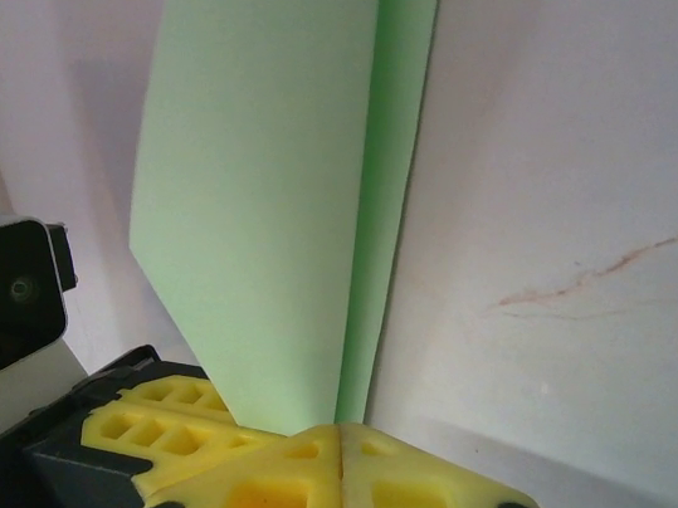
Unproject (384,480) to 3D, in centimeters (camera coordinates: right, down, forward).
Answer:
(0.7, 3.3, 7.0)

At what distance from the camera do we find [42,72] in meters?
0.309

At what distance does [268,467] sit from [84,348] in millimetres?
455

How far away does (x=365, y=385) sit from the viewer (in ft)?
0.411

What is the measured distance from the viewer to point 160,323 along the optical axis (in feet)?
0.844

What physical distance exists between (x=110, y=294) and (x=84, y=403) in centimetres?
19.0

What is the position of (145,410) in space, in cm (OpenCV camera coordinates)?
(-5.6, 4.5, 13.9)

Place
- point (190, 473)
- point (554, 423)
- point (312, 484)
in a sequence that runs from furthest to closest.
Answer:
1. point (190, 473)
2. point (554, 423)
3. point (312, 484)

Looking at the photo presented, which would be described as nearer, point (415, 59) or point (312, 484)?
point (312, 484)

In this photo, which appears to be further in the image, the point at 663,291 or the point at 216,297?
the point at 216,297

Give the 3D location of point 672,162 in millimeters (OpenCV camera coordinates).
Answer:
(45, -12, 67)

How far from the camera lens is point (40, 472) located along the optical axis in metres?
0.126

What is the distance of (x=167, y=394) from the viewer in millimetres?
154

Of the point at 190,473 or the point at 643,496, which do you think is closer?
the point at 643,496

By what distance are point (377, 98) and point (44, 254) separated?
0.119 m

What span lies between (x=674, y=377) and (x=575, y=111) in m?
0.043

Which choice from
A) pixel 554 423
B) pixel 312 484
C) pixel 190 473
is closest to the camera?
pixel 312 484

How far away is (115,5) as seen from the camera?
0.644 ft

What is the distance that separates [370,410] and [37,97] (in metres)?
0.334

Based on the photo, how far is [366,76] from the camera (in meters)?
0.098

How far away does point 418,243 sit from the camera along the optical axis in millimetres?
106

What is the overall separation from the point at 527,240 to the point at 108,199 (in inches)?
9.66

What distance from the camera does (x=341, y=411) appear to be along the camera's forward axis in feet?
0.424
